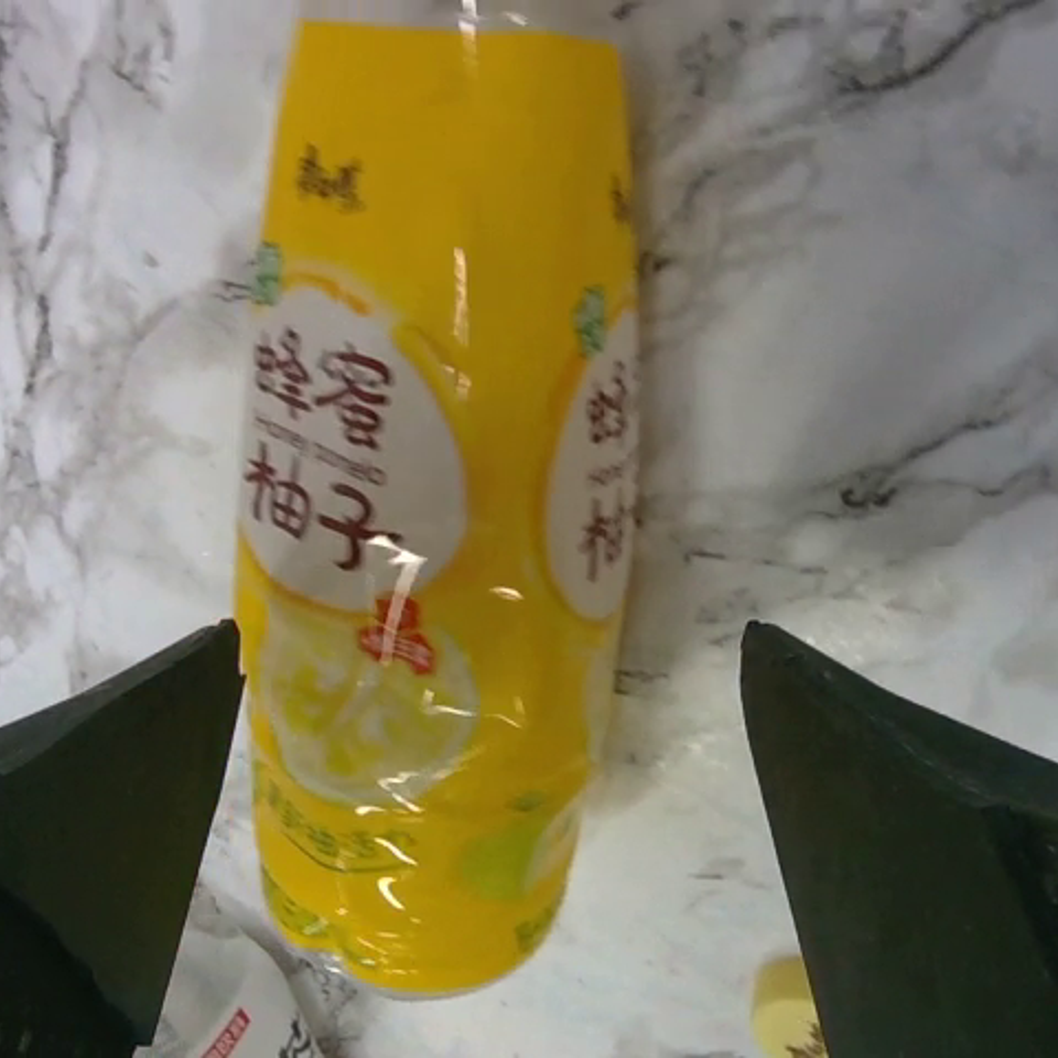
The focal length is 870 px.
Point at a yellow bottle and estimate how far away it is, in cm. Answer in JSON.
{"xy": [439, 461], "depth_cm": 12.8}
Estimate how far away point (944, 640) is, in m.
0.165
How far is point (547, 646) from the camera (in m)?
0.140
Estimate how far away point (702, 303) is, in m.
0.155
